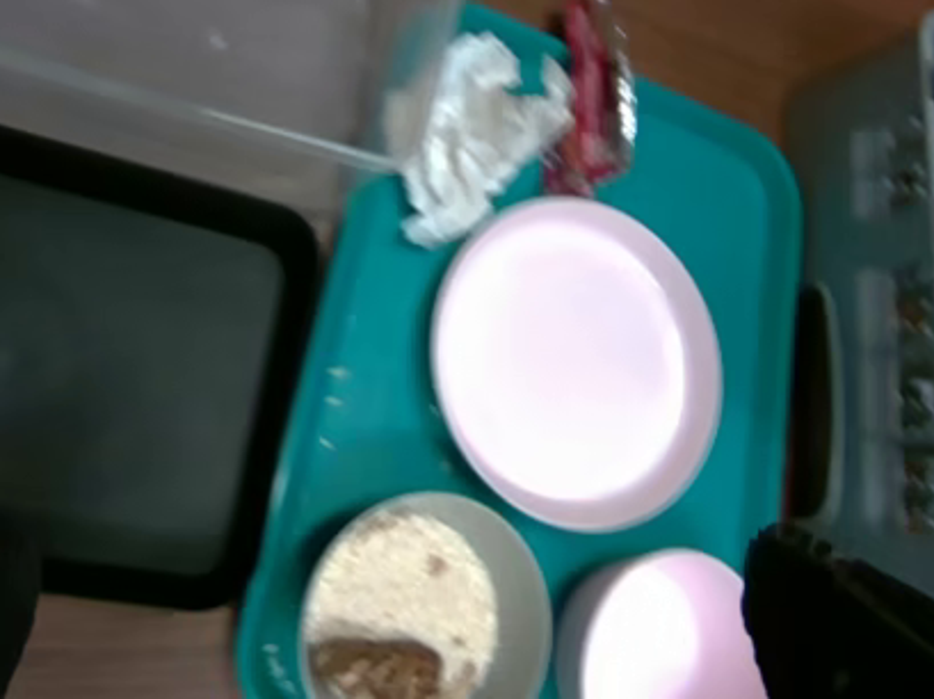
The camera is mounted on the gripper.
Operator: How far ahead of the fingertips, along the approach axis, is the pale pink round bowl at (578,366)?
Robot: The pale pink round bowl at (578,366) is 30.0 cm ahead.
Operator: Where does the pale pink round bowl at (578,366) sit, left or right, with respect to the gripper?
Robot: Right!
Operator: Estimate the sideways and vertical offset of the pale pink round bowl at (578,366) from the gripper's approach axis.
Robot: The in-plane displacement from the gripper axis to the pale pink round bowl at (578,366) amounts to 10.7 cm right and 15.9 cm down.
